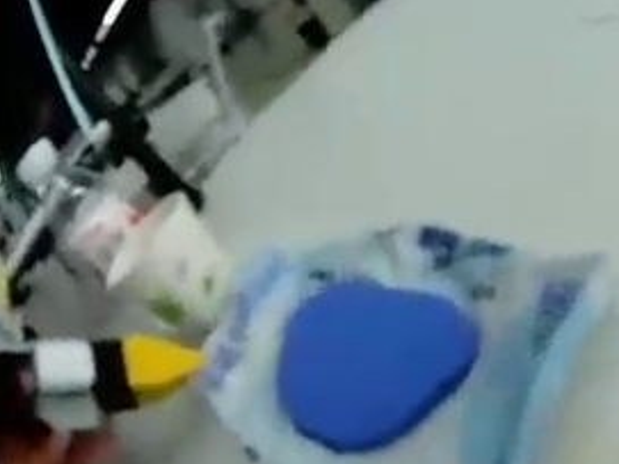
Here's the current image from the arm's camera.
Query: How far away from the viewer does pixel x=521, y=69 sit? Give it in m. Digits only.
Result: 0.295
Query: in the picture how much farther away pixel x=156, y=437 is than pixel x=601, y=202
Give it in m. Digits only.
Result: 0.123
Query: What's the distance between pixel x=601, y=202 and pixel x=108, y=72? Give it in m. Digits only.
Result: 4.864
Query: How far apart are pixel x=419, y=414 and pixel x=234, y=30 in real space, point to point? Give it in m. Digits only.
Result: 4.612
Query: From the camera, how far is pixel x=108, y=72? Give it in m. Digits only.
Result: 4.254
